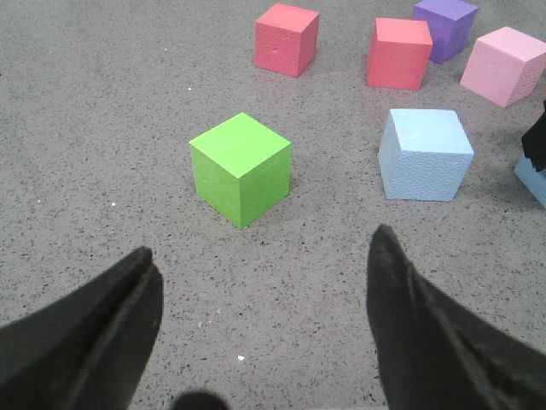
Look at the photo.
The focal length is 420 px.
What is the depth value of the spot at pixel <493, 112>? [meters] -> It's 0.481 m away.
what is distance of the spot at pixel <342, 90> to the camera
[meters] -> The depth is 0.506 m.
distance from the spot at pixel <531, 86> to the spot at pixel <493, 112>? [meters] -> Best guess: 0.063 m.
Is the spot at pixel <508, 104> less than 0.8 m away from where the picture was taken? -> yes
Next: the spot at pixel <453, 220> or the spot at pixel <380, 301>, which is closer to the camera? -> It looks like the spot at pixel <380, 301> is nearer.
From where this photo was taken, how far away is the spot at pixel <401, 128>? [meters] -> Roughly 0.363 m.
